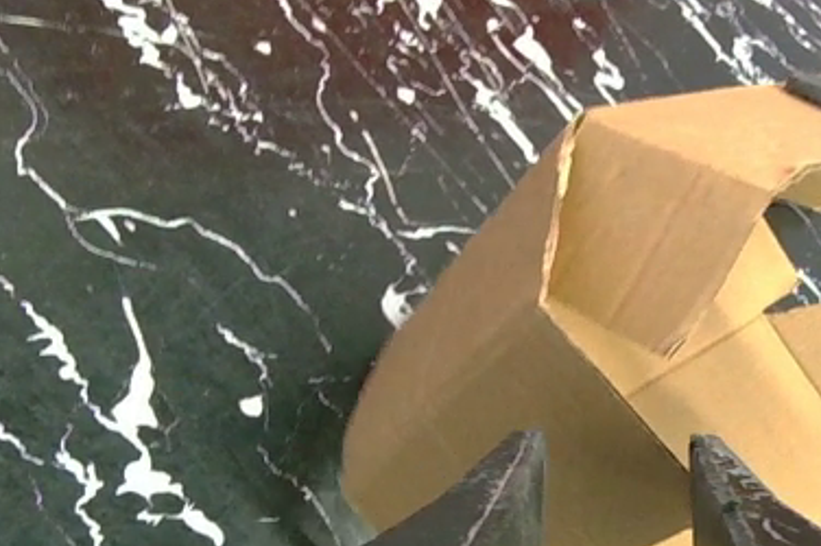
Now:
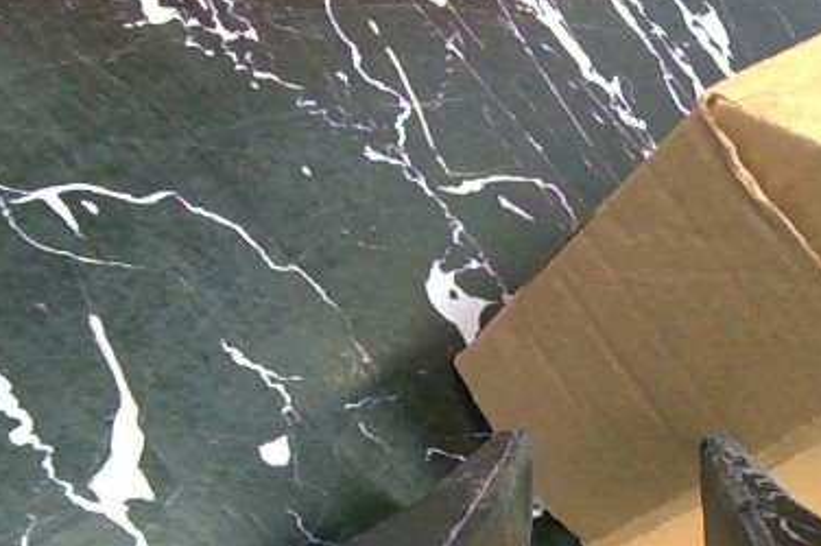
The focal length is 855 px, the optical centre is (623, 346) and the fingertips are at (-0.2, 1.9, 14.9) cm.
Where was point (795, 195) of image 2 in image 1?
[628, 180]
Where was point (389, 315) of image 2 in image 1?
[349, 319]
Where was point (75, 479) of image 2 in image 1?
[102, 405]
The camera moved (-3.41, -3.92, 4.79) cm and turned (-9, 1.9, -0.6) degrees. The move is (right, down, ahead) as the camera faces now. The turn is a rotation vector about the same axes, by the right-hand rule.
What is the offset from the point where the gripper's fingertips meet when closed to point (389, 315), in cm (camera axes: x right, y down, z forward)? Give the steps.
Match in image 1: (349, 319)
Lens distortion: small
Corrected for the turn = (349, 319) rotated by (9, -1.9, 0.6) degrees = (313, 179)
Parallax in y = 179 − 315 = -136 px
Pixels from centre = 179 − 346 = -167 px
Depth = (focal length × move down − pixels from centre × move ahead) ÷ parallax = (855 × (-3.92) − (-167) × 4.79) ÷ (-136) = (-3351.6 − (-799.93)) ÷ (-136) = -2551.67 ÷ (-136) = 18.8 cm
Right of the camera = (x − centre x) × depth ÷ focal length = (389 − 623) × 18.8 ÷ 855 = -5.1 cm
Down from the camera = (y − centre y) × depth ÷ focal length = (315 − 346) × 18.8 ÷ 855 = -0.7 cm
From the fingertips = (right, down, depth) − fingertips = (-5.1, -0.7, 18.8) − (-0.2, 1.9, 14.9) = (-4.9, -2.6, 3.9) cm
Would closing now pinch that exact spot? no
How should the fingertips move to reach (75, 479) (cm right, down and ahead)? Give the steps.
Match in image 1: (102, 405)
Lens distortion: small
Corrected for the turn = (102, 405) rotated by (9, -1.9, 0.6) degrees = (61, 264)
Parallax in y = 264 − 479 = -215 px
Pixels from centre = 264 − 346 = -82 px
Depth = (focal length × move down − pixels from centre × move ahead) ÷ parallax = (855 × (-3.92) − (-82) × 4.79) ÷ (-215) = (-3351.6 − (-392.78)) ÷ (-215) = -2958.82 ÷ (-215) = 13.8 cm
Right of the camera ≈ -9.0 cm
Down from the camera ≈ 2.2 cm
From the fingertips = (right, down, depth) − fingertips = (-9.0, 2.2, 13.8) − (-0.2, 1.9, 14.9) = (-8.8, 0.3, -1.1) cm
Would closing now pinch that exact spot? no
